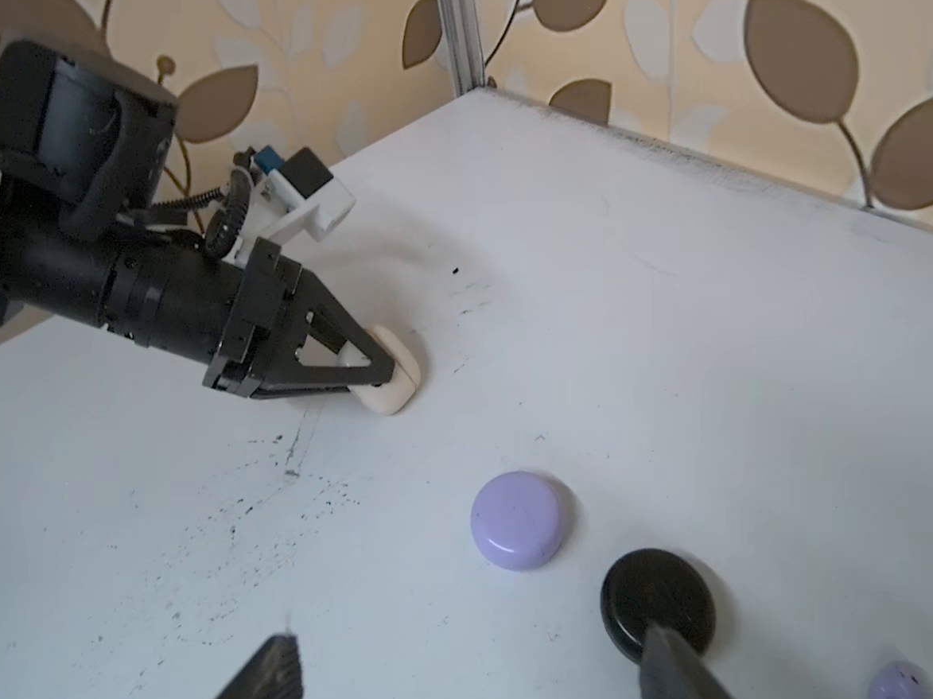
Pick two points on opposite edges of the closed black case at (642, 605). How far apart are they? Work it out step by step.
Physical size ≈ 4.9 cm
Endpoints: (600, 612), (713, 595)
Size in pixels = √((713 − 600)² + (612 − 595)²) = 114 px
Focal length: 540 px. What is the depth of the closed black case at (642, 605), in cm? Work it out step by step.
Distance from the camera = focal length × physical size / size in pixels = 540 × 4.9 / 114 = 23.2 cm
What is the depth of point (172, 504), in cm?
34.5
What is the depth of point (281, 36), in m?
0.599
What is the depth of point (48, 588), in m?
0.320
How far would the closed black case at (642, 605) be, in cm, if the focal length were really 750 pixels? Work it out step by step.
Distance from the camera = focal length × physical size / size in pixels = 750 × 4.9 / 114 = 32.2 cm
